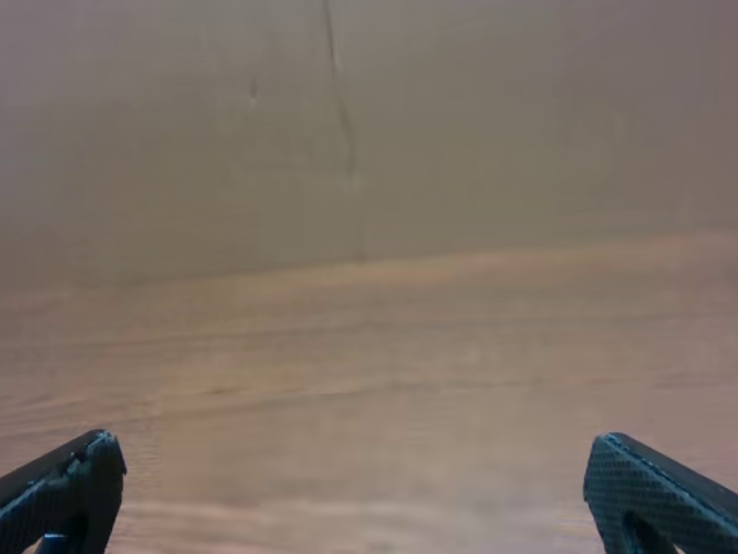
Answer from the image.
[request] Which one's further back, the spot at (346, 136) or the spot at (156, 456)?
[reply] The spot at (346, 136).
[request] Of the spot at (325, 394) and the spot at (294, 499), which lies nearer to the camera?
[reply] The spot at (294, 499).
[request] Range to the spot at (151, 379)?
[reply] ~18.6 in.
